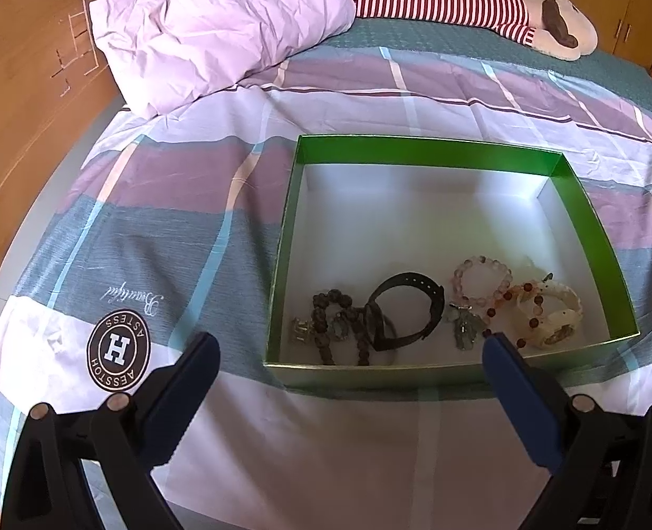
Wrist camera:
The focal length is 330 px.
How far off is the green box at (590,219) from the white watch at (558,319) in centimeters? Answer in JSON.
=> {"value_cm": 10.4}
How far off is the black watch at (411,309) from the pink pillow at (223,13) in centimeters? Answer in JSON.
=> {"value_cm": 52.6}
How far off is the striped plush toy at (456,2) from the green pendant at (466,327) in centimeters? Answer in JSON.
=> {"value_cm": 88.5}
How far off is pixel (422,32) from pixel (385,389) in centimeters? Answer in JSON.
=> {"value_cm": 79.9}
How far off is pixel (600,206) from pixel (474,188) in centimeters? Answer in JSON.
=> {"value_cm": 20.0}
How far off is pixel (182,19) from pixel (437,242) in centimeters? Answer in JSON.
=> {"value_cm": 54.1}
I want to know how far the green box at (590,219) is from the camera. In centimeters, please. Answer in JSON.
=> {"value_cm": 22.0}
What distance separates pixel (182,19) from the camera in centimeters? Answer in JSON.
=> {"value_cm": 39.7}
